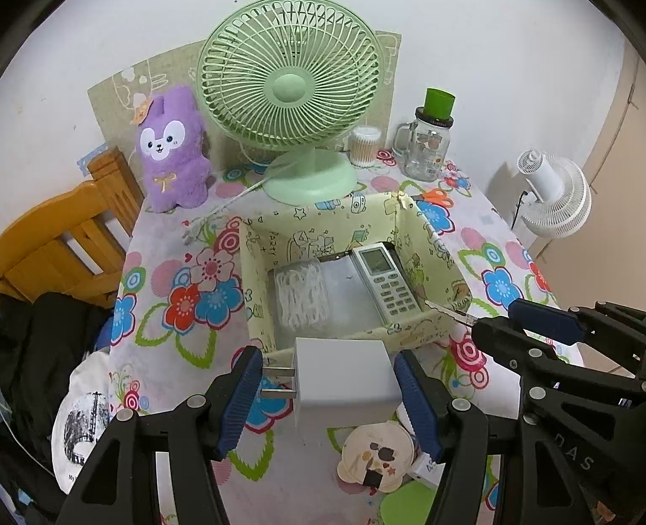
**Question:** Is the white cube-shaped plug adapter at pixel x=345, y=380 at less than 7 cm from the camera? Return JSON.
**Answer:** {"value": false}

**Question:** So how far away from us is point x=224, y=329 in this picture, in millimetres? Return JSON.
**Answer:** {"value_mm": 290}

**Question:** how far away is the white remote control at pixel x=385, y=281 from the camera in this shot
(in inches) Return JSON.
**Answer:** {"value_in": 11.8}

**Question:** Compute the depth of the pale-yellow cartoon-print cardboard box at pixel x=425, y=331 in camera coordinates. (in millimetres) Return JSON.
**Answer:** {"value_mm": 213}

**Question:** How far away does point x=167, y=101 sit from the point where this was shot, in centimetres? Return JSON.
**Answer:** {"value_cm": 32.1}

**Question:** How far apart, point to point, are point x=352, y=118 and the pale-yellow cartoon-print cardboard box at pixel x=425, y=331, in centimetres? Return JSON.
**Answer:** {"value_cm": 26.2}

